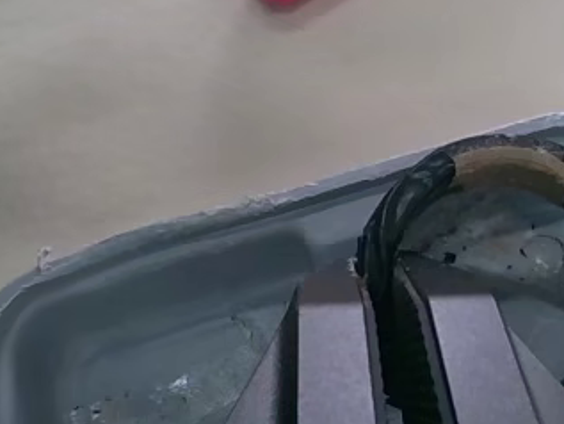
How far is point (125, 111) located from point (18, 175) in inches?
1.17

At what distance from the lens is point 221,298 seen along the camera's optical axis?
0.13 metres

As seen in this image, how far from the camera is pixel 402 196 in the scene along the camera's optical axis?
0.10 metres

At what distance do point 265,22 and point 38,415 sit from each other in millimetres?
107

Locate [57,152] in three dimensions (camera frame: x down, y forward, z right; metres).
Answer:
(-0.015, 0.171, -0.054)

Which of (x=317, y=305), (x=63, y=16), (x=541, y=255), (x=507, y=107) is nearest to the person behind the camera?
(x=317, y=305)

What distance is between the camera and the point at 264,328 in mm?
127

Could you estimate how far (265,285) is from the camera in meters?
0.13

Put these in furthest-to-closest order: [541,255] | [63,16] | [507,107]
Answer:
1. [63,16]
2. [507,107]
3. [541,255]

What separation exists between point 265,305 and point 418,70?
68 mm

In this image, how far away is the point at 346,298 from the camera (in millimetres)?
79

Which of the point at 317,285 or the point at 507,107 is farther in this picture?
the point at 507,107

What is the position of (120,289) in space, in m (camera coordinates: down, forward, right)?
(0.014, 0.126, -0.029)

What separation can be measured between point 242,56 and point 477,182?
0.09 metres

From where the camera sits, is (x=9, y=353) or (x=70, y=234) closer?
(x=9, y=353)

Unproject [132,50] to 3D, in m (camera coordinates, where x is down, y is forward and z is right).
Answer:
(-0.042, 0.183, -0.039)

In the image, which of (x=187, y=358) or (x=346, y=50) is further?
(x=346, y=50)

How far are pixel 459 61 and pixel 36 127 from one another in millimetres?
105

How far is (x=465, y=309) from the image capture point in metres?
0.08

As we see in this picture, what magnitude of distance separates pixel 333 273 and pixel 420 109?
0.08 meters

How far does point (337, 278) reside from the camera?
8.5 centimetres

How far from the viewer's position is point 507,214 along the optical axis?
11.6cm

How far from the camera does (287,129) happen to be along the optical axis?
6.28 inches
